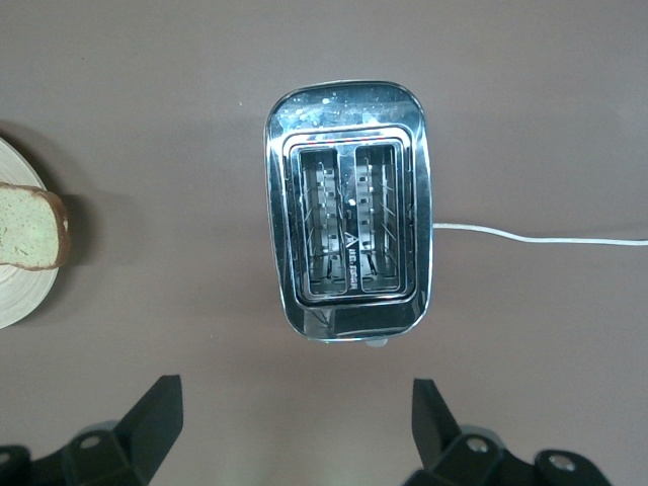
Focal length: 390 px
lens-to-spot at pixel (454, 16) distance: 499 millimeters
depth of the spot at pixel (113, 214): 558 millimeters
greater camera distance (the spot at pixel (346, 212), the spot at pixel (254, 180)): The spot at pixel (254, 180)
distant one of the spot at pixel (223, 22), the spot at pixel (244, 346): The spot at pixel (244, 346)
